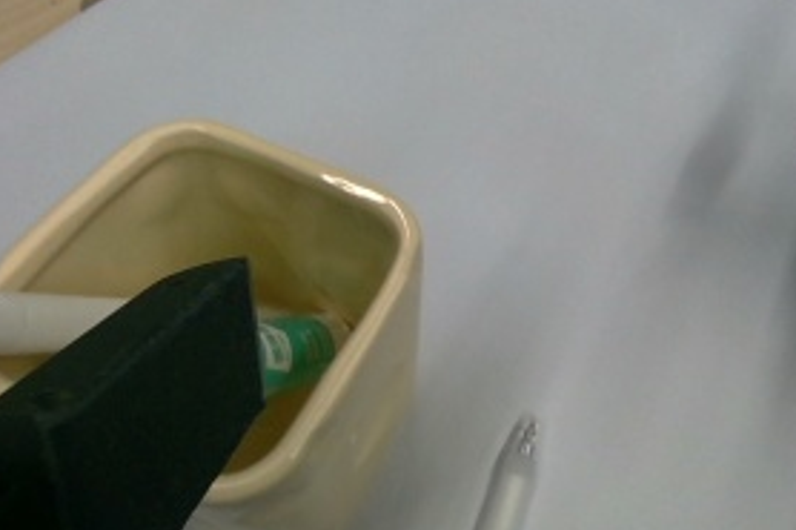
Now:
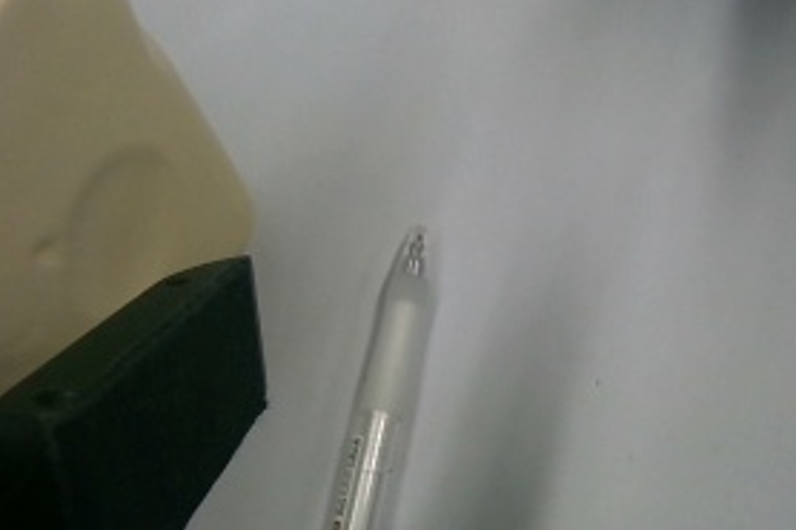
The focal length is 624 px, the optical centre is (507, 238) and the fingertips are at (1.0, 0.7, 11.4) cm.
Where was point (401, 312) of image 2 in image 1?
[513, 484]
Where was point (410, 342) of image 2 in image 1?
[517, 508]
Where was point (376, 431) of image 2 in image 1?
out of view
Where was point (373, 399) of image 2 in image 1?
out of view
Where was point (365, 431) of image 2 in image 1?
out of view
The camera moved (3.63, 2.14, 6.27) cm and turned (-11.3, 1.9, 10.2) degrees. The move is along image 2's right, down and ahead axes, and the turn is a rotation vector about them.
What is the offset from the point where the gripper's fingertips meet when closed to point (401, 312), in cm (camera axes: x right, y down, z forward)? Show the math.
In image 1: (513, 484)
Lens distortion: small
Corrected for the turn = (513, 484) rotated by (11.3, -1.9, -10.2) degrees = (523, 348)
Disparity in x = 523 - 401 = 122 px
Pixels from centre = 523 - 507 = 16 px
Depth = (focal length * move right - pixels from centre * move ahead) / disparity = (624 * 3.63 - 16 * 6.27) / 122 = (2265.12 - 100.32) / 122 = 2164.8 / 122 = 17.7 cm
Right of the camera = (x - centre x) * depth / focal length = (401 - 507) * 17.7 / 624 = -3.0 cm
Down from the camera = (y - centre y) * depth / focal length = (312 - 238) * 17.7 / 624 = 2.1 cm
From the fingertips = (right, down, depth) - fingertips = (-3.0, 2.1, 17.7) - (1.0, 0.7, 11.4) = (-4.0, 1.4, 6.3) cm
Would closing now pinch that exact spot? no
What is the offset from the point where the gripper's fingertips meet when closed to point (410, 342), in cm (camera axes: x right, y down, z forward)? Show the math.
In image 1: (517, 508)
Lens distortion: small
Corrected for the turn = (517, 508) rotated by (11.3, -1.9, -10.2) degrees = (531, 368)
Disparity in x = 531 - 410 = 121 px
Pixels from centre = 531 - 507 = 24 px
Depth = (focal length * move right - pixels from centre * move ahead) / disparity = (624 * 3.63 - 24 * 6.27) / 121 = (2265.12 - 150.48) / 121 = 2114.64 / 121 = 17.5 cm
Right of the camera = (x - centre x) * depth / focal length = (410 - 507) * 17.5 / 624 = -2.7 cm
Down from the camera = (y - centre y) * depth / focal length = (342 - 238) * 17.5 / 624 = 2.9 cm
From the fingertips = (right, down, depth) - fingertips = (-2.7, 2.9, 17.5) - (1.0, 0.7, 11.4) = (-3.7, 2.2, 6.1) cm
Would closing now pinch that exact spot? no
